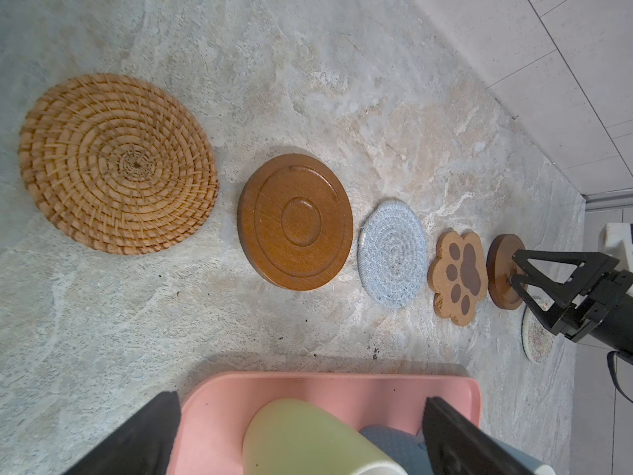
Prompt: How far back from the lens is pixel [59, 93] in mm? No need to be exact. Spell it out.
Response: one hundred fifty-three millimetres

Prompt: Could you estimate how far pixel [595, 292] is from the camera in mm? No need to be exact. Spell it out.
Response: three hundred twenty-four millimetres

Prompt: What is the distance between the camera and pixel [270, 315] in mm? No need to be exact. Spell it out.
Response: two hundred eighteen millimetres

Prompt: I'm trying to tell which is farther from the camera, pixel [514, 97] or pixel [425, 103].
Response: pixel [514, 97]

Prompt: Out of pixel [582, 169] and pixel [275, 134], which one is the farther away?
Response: pixel [582, 169]

